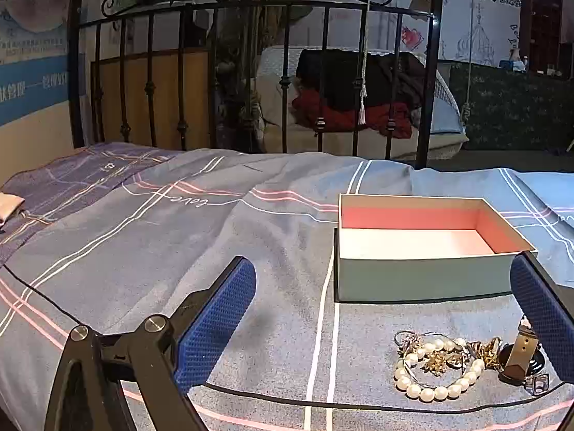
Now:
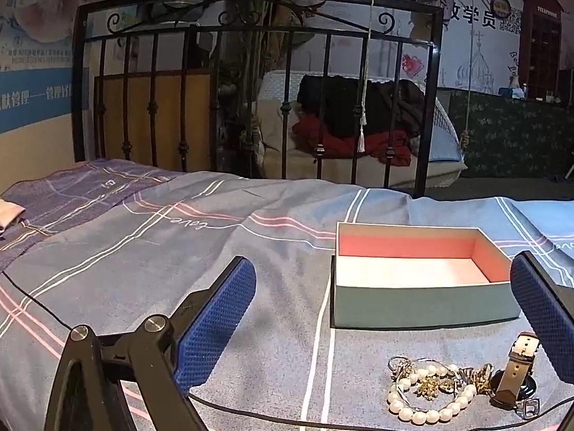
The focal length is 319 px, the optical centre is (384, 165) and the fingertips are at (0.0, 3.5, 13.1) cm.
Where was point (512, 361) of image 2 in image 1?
[521, 334]
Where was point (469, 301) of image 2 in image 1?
[474, 273]
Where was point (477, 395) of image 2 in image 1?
[485, 370]
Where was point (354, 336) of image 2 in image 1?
[359, 311]
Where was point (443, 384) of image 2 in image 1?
[451, 359]
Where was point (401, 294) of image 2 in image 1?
[406, 266]
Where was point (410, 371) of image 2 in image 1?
[417, 346]
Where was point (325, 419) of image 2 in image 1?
[331, 398]
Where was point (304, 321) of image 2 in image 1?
[308, 296]
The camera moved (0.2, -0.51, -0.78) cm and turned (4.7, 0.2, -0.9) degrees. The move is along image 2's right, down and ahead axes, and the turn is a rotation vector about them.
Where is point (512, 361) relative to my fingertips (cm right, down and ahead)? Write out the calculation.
In image 1: (521, 334)
Lens distortion: too large to triangulate
Estimated depth: about 17.8 cm
Right of the camera: about 8.9 cm
Down from the camera: about 13.6 cm
Offset = (right, down, depth) - fingertips = (8.9, 13.6, 17.8) - (0.0, 3.5, 13.1) = (8.9, 10.1, 4.7) cm
Would closing now pinch that exact spot? no
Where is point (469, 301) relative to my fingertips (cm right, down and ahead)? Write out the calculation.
In image 1: (474, 273)
Lens distortion: too large to triangulate
Estimated depth: about 27.8 cm
Right of the camera: about 8.1 cm
Down from the camera: about 13.0 cm
Offset = (right, down, depth) - fingertips = (8.1, 13.0, 27.8) - (0.0, 3.5, 13.1) = (8.1, 9.5, 14.7) cm
Would closing now pinch that exact spot? no
